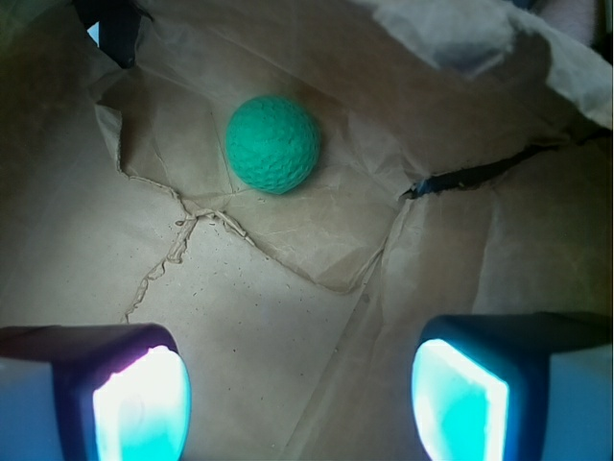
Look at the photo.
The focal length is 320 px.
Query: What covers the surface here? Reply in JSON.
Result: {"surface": "creased, torn brown paper"}
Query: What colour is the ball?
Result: The ball is green.
Query: What's the as-the-crow-flies distance from pixel x=66, y=285 to pixel x=85, y=290? Measure in metres.
Result: 0.010 meters.
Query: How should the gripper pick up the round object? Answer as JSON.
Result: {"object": "ball", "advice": "centre the jaws on either side and close gently so it doesn't roll away or snag the paper"}
Query: What's the range from the camera to pixel x=245, y=79? Measure in metres.
Result: 0.144 meters.
Query: From the ball at x=272, y=144, how far is pixel x=245, y=79? Measure in metres.
Result: 0.045 meters.
Query: Depth reading at the ball at x=272, y=144? Measure in metres.
Result: 0.121 meters.
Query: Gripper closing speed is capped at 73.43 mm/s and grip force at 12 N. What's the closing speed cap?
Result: 73.43 mm/s
